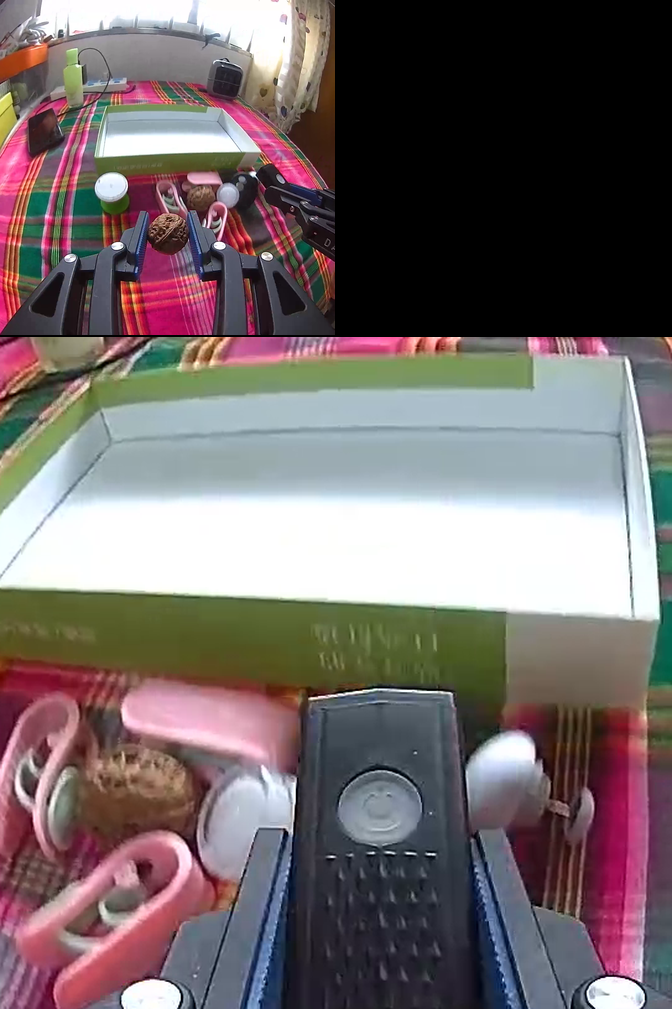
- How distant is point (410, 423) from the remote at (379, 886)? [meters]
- 0.240 m
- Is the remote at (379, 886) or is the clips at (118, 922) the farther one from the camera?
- the clips
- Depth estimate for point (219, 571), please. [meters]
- 0.264 m
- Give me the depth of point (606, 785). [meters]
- 0.181 m
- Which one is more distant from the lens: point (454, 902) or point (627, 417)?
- point (627, 417)
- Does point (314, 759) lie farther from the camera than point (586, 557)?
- no
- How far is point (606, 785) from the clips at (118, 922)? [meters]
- 0.122 m
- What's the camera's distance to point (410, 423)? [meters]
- 0.303 m
